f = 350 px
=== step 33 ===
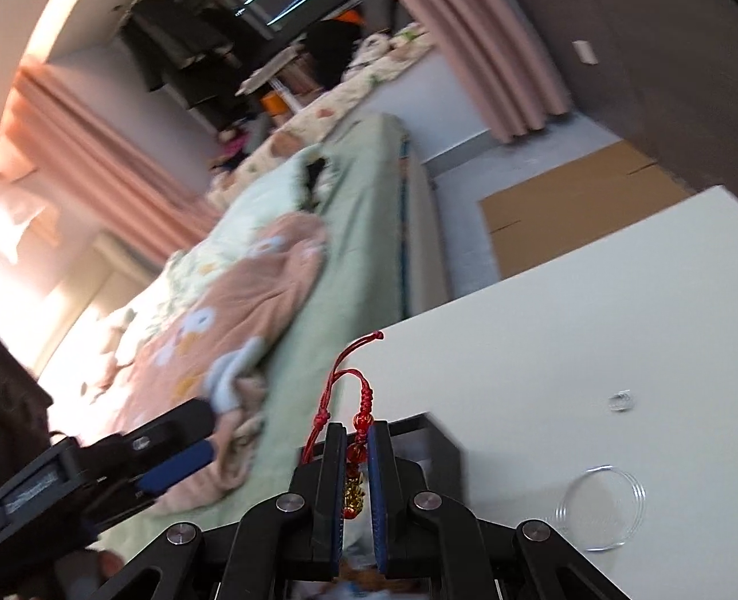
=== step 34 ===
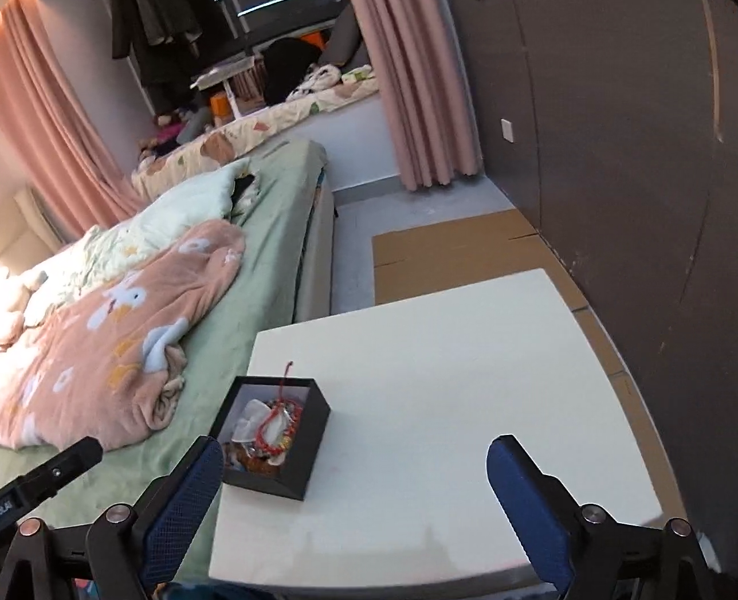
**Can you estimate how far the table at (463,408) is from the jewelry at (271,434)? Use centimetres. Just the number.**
20.3

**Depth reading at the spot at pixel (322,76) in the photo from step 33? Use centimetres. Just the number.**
157.5

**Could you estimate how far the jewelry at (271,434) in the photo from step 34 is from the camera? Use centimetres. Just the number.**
34.1

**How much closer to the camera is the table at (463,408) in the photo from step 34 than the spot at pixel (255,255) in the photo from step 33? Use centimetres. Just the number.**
30.3

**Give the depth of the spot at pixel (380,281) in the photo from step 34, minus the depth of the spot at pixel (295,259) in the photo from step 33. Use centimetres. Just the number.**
66.8

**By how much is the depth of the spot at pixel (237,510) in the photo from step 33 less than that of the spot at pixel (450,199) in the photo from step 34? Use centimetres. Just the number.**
136.0

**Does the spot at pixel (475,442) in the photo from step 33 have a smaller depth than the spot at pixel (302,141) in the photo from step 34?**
Yep

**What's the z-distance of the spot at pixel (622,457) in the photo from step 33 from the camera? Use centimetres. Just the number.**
15.1

